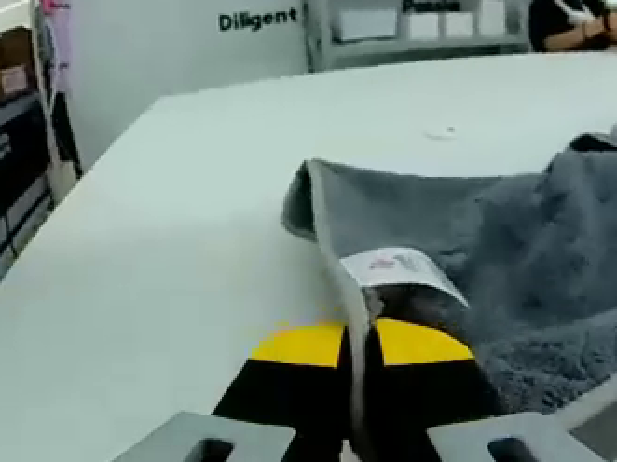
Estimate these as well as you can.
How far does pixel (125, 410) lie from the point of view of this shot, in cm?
I'd estimate 17.8 centimetres.

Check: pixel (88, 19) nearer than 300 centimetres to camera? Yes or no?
yes

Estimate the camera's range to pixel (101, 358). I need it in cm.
Looks like 21.1 centimetres.

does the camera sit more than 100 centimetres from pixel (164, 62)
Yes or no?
yes

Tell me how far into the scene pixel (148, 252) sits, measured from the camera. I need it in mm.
It's roughly 326 millimetres from the lens.

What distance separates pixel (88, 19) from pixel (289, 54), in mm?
~1346 millimetres

